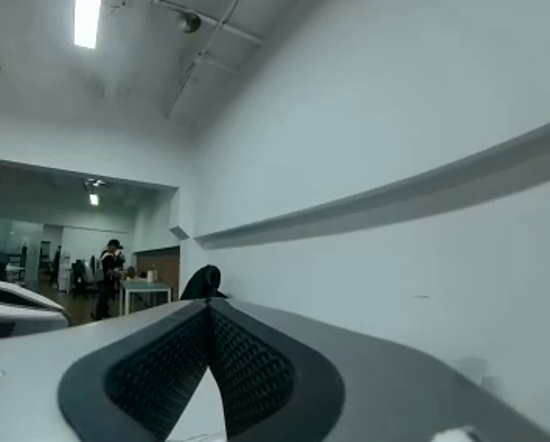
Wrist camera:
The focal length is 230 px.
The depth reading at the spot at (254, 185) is one hundred eighty-six centimetres.
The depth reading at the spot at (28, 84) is one hundred fifty-seven centimetres.
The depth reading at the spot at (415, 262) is one hundred eight centimetres.
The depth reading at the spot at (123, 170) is two hundred forty-three centimetres.
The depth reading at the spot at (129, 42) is one hundred sixty-three centimetres.
